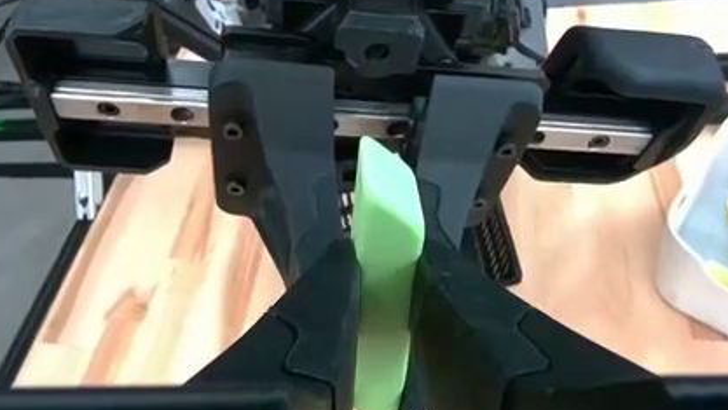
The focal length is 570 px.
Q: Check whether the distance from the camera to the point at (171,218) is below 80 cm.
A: Yes
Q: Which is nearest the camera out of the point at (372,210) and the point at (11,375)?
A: The point at (372,210)
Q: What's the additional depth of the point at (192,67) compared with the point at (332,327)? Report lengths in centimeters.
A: ~8.9 cm
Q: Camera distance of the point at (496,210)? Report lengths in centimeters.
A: ~44.8 cm
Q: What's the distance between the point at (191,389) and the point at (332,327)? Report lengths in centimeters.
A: ~3.6 cm
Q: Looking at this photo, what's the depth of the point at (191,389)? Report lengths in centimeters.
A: ~3.6 cm
